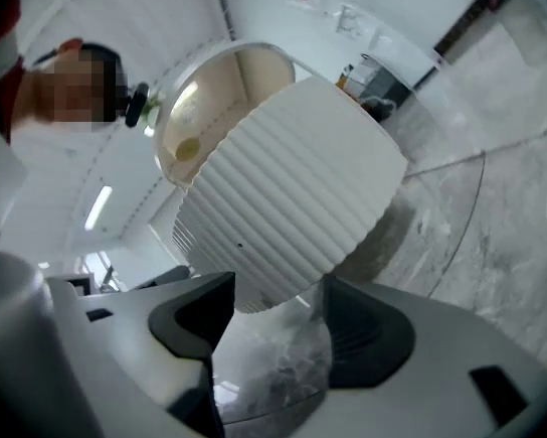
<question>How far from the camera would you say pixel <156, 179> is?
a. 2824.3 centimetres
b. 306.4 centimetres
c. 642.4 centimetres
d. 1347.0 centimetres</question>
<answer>b</answer>
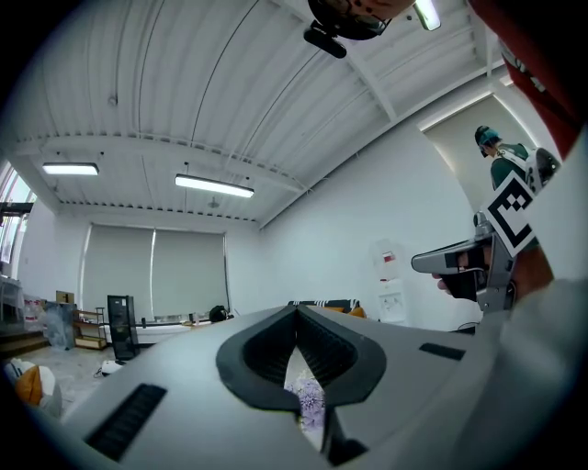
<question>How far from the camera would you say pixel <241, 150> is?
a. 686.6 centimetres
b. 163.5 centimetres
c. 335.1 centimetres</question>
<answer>b</answer>
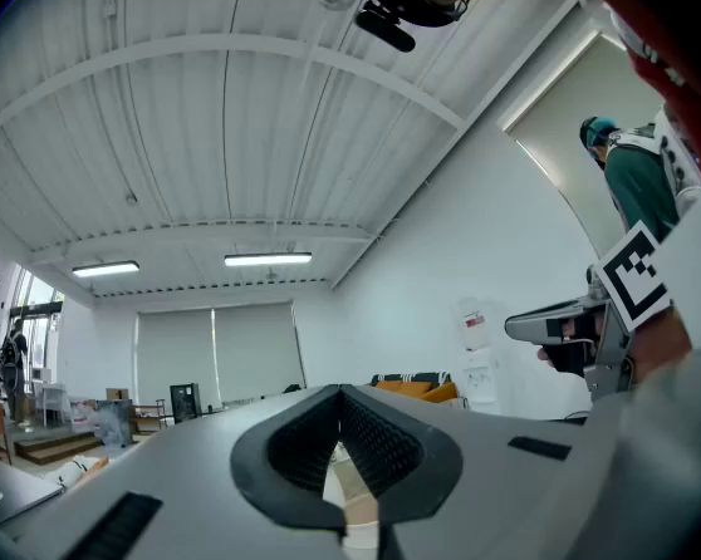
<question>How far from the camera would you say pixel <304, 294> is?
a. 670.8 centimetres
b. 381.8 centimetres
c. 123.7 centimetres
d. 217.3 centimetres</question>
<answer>b</answer>
